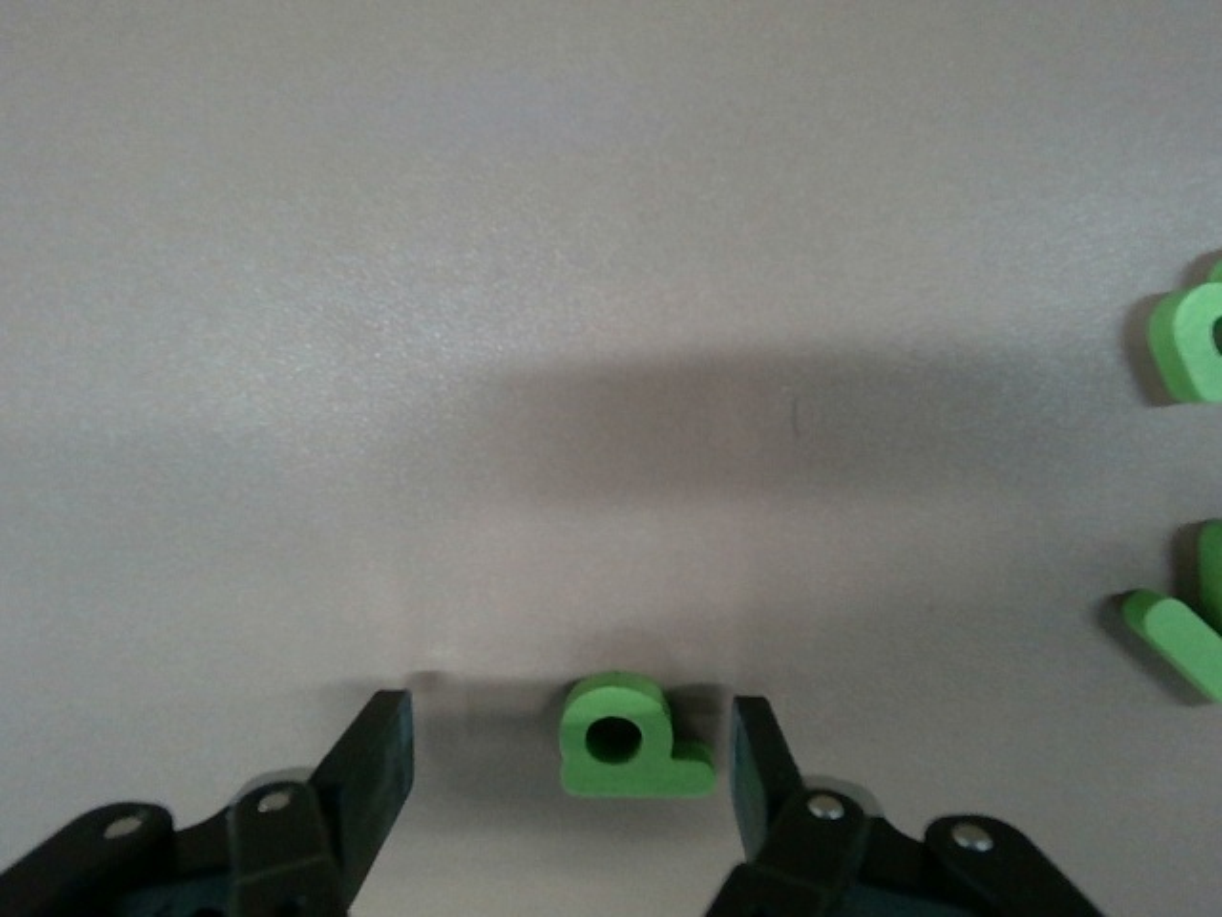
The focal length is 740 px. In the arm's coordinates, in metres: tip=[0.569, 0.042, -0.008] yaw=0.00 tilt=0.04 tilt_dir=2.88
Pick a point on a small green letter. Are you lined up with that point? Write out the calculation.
Small green letter: at (631, 738)
Going straight down, the gripper lands at: (570, 746)
Offset right in the image ≈ 0.013 m
Offset up in the image ≈ 0.003 m
Image right, in the arm's axes = (cos(yaw), sin(yaw)) = (cos(0.00), sin(0.00)) = (1.000, 0.000)
Image up, in the arm's axes = (-sin(yaw), cos(yaw)) = (0.000, 1.000)
Move = offset right * image right + offset up * image up = 0.013 * (1.000, 0.000) + 0.003 * (0.000, 1.000) = (0.013, 0.003) m
Target = tip + move = (0.569, 0.042) + (0.013, 0.003) = (0.582, 0.045) m
Distance to move = sqrt(0.013^2 + 0.003^2) = 0.013 m
Lined up (within 0.02 m)? 0.013 < 0.02, so yes
